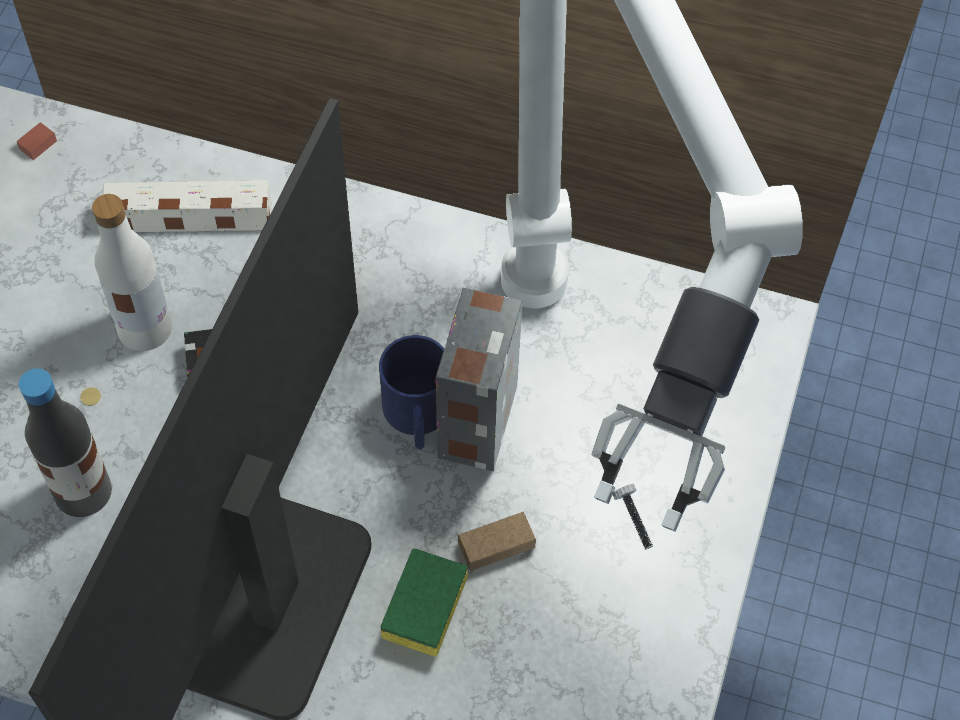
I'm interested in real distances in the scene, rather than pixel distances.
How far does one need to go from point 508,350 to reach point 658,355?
32.2 centimetres

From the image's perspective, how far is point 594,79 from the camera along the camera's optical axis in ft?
6.376

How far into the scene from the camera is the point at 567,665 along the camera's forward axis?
5.512 ft

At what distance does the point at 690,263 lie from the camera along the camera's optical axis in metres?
2.192

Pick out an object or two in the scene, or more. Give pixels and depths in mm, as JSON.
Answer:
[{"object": "block", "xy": [36, 141], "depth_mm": 1977}, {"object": "bottle", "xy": [63, 448], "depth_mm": 1632}]

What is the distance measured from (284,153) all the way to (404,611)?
0.813 metres

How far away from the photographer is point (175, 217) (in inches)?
75.17

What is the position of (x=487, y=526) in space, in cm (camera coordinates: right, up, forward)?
(0.8, -17.0, 173.0)

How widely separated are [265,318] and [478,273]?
52.7 cm

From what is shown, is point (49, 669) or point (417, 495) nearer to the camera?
point (49, 669)

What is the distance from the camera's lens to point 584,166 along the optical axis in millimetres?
2088

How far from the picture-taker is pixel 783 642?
2.497m

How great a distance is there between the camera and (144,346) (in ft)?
6.060

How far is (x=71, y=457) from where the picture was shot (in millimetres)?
1647

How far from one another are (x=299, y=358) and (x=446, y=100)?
605 mm

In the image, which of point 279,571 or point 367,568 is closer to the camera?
point 279,571

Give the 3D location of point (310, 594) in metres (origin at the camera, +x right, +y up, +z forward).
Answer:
(-0.170, -0.235, 1.704)
